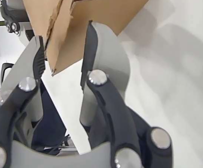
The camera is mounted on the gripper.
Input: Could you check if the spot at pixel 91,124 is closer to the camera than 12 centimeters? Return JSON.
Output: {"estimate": true}
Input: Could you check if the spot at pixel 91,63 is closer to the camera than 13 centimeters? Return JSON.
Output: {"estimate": true}
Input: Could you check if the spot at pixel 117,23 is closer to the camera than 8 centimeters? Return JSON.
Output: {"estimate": false}
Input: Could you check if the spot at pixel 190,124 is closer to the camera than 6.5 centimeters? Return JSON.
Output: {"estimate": false}
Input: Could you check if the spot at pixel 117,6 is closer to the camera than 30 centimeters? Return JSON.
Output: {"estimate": true}
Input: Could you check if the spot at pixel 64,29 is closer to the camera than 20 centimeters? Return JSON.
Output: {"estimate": true}
